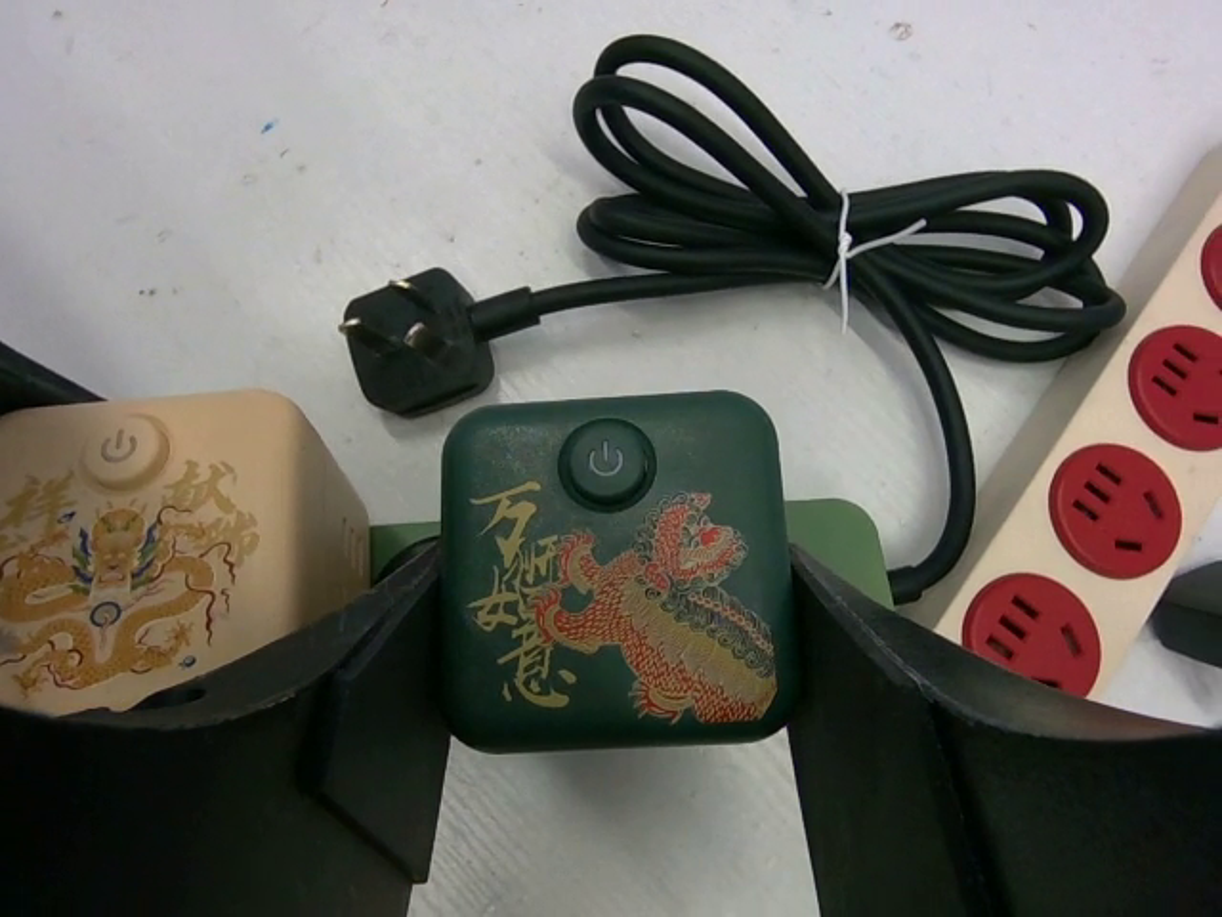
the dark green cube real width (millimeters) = 55
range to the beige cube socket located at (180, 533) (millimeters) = 123
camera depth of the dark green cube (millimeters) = 115
